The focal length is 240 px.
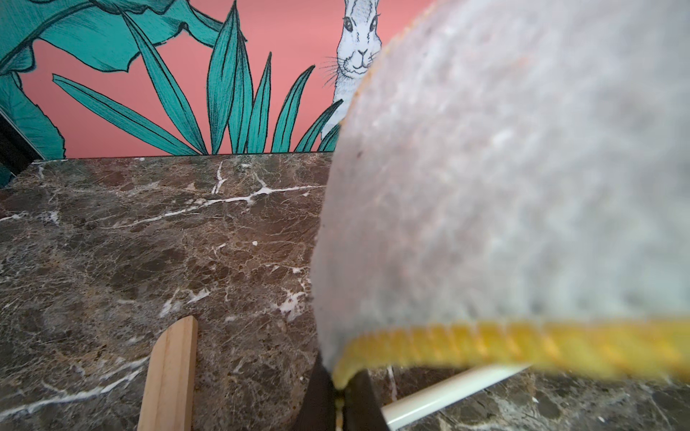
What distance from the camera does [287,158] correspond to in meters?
0.390

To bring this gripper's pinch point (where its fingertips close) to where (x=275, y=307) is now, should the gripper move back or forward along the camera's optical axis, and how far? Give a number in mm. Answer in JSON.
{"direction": "forward", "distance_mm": 138}

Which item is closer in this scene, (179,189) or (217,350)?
(217,350)

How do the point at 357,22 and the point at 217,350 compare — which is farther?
the point at 357,22

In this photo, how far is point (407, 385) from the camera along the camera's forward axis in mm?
193

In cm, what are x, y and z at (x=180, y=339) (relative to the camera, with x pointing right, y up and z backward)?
(-13.2, -10.2, -20.2)

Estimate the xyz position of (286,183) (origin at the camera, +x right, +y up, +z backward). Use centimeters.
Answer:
(-7.6, 3.5, -35.2)

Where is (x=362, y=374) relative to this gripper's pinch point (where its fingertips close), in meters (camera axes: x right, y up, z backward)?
(0.007, 0.005, 0.025)

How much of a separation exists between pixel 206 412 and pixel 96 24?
0.424m

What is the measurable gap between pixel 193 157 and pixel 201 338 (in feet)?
0.901

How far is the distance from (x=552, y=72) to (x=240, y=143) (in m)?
0.441

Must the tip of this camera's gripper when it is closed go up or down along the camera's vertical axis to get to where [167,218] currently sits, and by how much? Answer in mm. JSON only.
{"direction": "up", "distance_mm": 39}

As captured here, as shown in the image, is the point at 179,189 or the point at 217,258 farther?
the point at 179,189

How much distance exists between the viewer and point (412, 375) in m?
0.198

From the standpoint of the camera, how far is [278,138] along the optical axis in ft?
1.388

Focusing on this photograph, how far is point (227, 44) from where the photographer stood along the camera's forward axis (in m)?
0.326

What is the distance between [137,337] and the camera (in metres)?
0.212

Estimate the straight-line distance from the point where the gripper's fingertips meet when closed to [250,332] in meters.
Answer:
0.155

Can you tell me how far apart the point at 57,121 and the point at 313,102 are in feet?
1.267

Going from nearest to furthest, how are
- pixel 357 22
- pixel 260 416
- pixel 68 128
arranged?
1. pixel 260 416
2. pixel 357 22
3. pixel 68 128

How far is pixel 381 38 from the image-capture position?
342 millimetres

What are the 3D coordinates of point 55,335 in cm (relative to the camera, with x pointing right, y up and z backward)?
(-24.8, -10.4, -21.2)

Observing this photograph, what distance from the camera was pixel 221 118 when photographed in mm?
389

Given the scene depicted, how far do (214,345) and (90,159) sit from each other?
0.377 meters

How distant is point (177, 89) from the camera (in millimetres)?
354

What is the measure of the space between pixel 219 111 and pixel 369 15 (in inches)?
10.10

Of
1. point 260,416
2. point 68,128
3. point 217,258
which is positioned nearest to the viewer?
point 260,416
